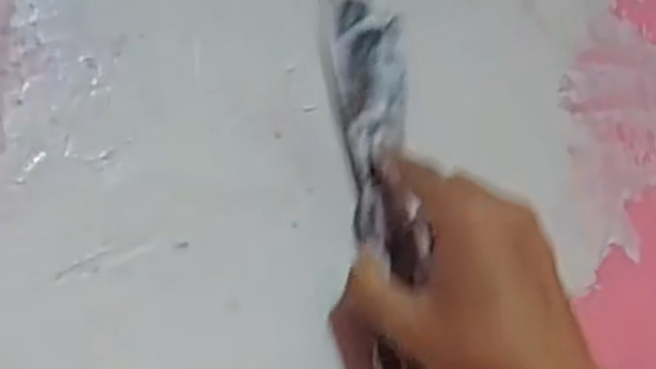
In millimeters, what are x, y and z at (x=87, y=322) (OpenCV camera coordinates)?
(-98, 56, 360)

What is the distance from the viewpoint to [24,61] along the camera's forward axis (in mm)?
368

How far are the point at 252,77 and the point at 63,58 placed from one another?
8.7 cm

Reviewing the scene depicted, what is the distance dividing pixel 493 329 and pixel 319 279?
95mm

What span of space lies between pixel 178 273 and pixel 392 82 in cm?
15.1

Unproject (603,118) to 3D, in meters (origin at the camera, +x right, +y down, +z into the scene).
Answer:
(0.166, -0.040, 0.534)

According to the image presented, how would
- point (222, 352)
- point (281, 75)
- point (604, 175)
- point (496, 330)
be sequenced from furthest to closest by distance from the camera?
point (604, 175), point (281, 75), point (222, 352), point (496, 330)

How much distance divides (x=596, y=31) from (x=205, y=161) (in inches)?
10.98

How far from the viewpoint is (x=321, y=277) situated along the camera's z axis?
0.41m

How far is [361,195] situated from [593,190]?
0.17m

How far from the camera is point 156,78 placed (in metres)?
0.40

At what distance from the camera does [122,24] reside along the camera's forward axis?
39.2 centimetres

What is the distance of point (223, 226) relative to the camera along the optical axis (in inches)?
15.55

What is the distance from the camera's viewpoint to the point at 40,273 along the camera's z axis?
1.163ft

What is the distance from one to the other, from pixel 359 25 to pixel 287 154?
8.3 cm

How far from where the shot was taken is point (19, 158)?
35.9cm

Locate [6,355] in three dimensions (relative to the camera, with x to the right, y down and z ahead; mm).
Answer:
(-124, 66, 342)

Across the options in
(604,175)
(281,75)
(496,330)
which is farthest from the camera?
(604,175)

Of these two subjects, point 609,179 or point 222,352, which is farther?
point 609,179

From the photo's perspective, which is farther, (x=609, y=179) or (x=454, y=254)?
(x=609, y=179)

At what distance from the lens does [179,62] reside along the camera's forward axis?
0.40 meters

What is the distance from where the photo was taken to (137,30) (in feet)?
1.29

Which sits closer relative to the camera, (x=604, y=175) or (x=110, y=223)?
(x=110, y=223)
